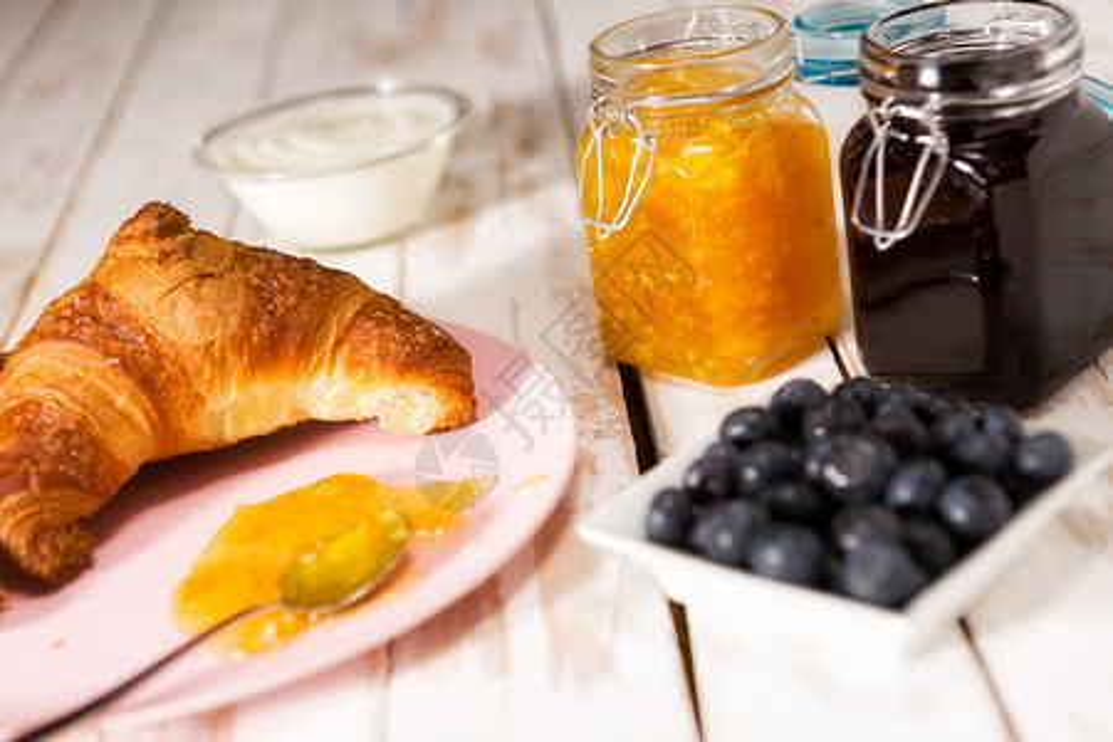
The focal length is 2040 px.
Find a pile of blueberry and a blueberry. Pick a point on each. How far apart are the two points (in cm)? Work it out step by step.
Pile of blueberry: pixel (854, 488), depth: about 39.8 cm
Blueberry: pixel (881, 575), depth: about 38.1 cm
Difference across the image: about 1.5 cm
Depth difference = 39.8 - 38.1 = 1.7 cm
Straight-line distance = sqrt(difference across the image^2 + depth difference^2) = sqrt(1.5^2 + 1.7^2) = 2.3 cm
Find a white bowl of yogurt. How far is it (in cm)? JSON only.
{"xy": [340, 162], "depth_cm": 62.3}
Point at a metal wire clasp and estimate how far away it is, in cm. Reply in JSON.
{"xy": [913, 184], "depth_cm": 44.5}
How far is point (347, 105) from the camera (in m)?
0.70
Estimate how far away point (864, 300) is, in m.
0.48
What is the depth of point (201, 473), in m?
0.49
